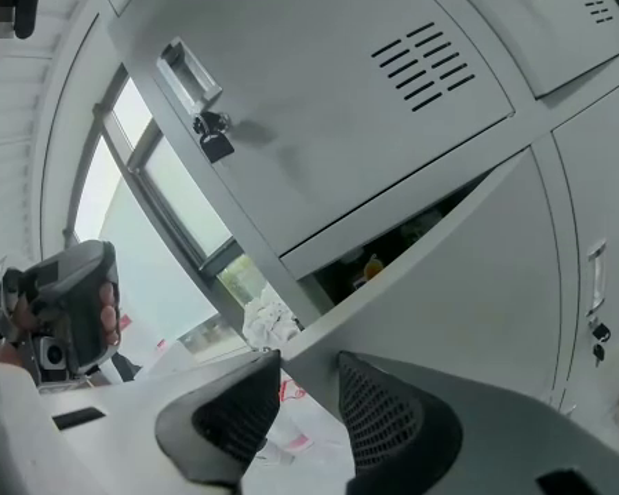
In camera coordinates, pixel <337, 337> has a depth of 10.4cm.
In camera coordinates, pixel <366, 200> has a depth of 17.5cm.
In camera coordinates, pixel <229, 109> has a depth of 17.1cm.
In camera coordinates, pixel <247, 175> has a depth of 19.0cm.
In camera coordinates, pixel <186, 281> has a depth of 134.2cm.
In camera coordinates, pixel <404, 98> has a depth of 13.8cm.
